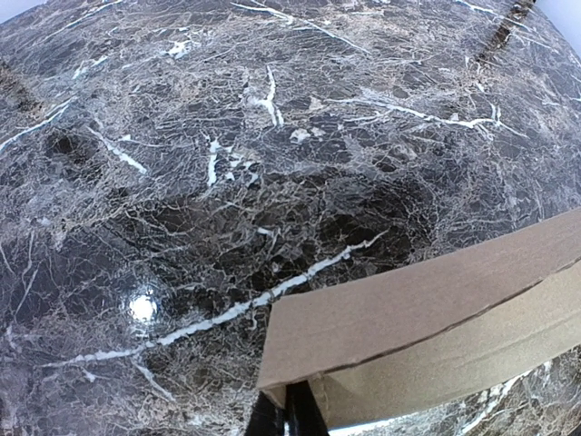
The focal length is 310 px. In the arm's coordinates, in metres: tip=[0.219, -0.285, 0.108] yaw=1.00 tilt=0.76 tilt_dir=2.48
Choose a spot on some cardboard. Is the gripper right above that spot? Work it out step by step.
Cardboard: at (408, 340)
Spot straight below the gripper: (290, 384)
Offset right in the image ~ 0.033 m
Offset up in the image ~ 0.014 m
Image right, in the arm's axes = (cos(yaw), sin(yaw)) = (cos(1.00), sin(1.00)) = (0.540, 0.841)
Image up, in the arm's axes = (-sin(yaw), cos(yaw)) = (-0.841, 0.540)
Move = offset right * image right + offset up * image up = 0.033 * (0.540, 0.841) + 0.014 * (-0.841, 0.540) = (0.006, 0.035) m
Target = tip + move = (0.219, -0.285) + (0.006, 0.035) = (0.225, -0.250) m
Length of the move = sqrt(0.006**2 + 0.035**2) = 0.036 m
Lined up (within 0.02 m)? 0.036 >= 0.02, so no
